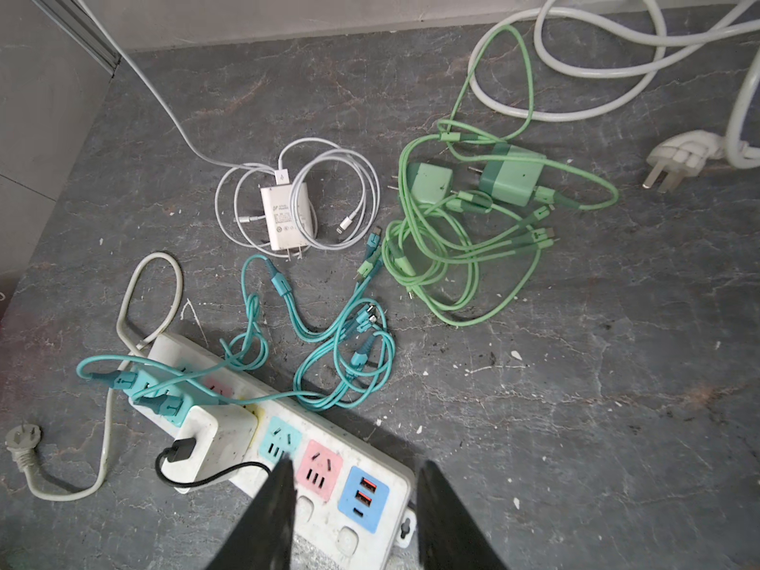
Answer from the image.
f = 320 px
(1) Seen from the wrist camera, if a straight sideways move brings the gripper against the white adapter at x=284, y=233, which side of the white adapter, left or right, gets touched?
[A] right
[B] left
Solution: [A]
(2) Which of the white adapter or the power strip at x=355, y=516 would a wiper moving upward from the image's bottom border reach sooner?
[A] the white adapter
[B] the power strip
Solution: [B]
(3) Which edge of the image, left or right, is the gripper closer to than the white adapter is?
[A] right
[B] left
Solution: [A]
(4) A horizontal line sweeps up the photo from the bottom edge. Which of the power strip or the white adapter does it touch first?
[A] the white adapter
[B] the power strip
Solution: [B]
